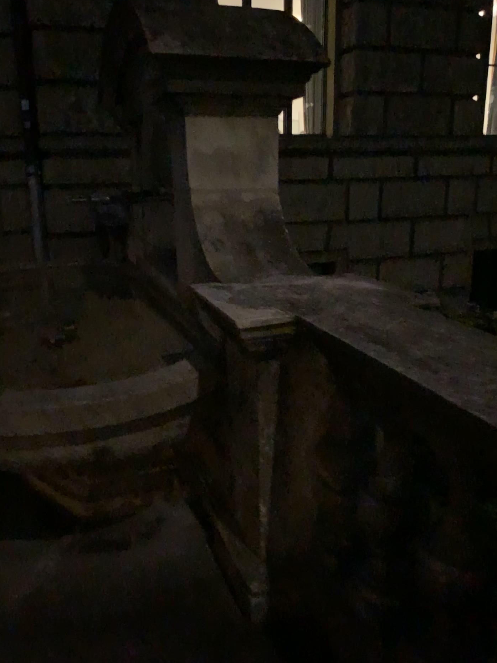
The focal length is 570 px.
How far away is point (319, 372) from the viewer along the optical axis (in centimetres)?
173

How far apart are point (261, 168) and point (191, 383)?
3.43 ft

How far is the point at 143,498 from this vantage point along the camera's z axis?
101 inches

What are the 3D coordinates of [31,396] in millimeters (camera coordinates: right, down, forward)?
(-646, 194, 1700)

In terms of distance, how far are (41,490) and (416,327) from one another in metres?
1.92

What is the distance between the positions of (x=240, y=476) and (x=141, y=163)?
2281 mm

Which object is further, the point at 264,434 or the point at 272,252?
the point at 272,252

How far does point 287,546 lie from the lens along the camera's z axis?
1901 millimetres

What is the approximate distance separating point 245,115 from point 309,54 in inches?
14.0

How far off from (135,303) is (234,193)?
1.82 metres

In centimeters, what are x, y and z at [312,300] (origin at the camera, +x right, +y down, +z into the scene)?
(19, -9, 171)

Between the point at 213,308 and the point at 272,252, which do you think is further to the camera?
the point at 272,252

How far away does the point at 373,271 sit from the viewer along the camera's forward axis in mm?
2138

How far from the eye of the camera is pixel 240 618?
1.94 metres

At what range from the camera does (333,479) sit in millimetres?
1818

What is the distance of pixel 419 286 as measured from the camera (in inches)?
74.9

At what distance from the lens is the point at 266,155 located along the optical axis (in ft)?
7.95

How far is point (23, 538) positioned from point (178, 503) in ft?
2.13

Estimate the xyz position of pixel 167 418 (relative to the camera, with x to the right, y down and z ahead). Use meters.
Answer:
(-0.26, 0.28, 1.87)

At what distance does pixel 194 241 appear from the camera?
2.47 m
